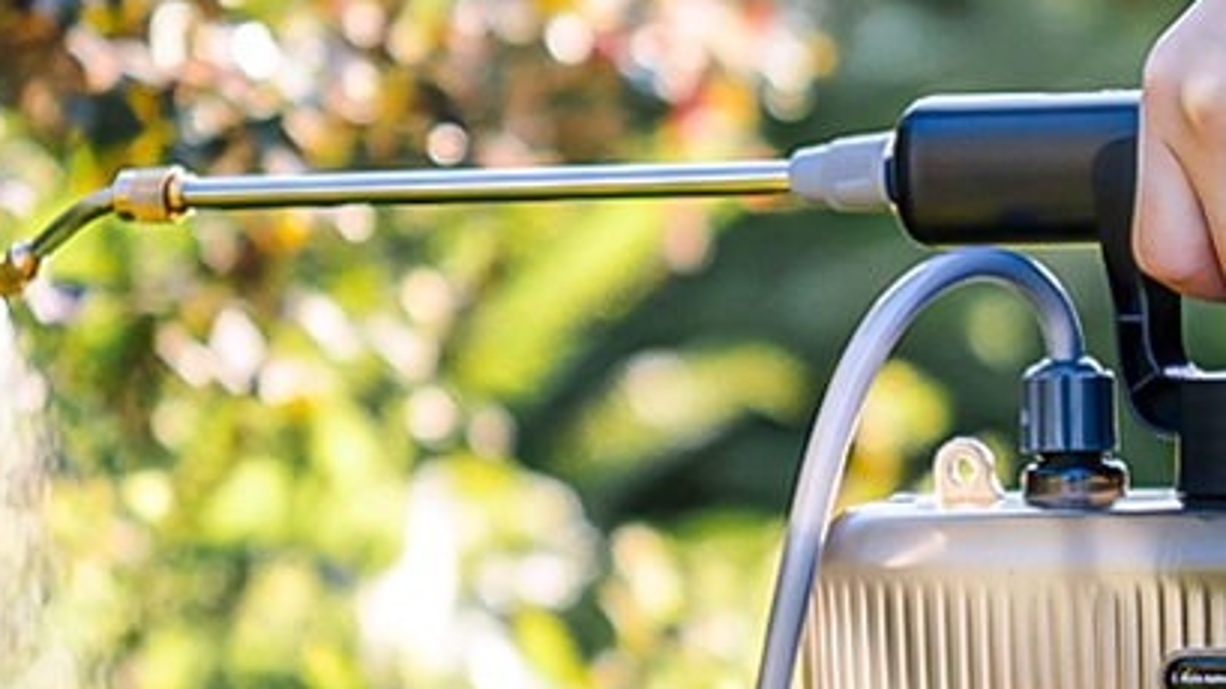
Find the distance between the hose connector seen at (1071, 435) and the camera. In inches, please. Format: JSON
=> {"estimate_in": 47.1}
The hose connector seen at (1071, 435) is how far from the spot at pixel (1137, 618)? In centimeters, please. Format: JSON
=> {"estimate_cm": 7.8}
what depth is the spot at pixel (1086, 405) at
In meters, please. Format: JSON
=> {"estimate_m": 1.200}
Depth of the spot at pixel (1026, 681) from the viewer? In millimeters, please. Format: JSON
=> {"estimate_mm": 1142}
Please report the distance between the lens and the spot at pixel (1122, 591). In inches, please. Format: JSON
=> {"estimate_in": 44.7}
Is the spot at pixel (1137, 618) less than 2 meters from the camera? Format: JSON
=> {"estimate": true}
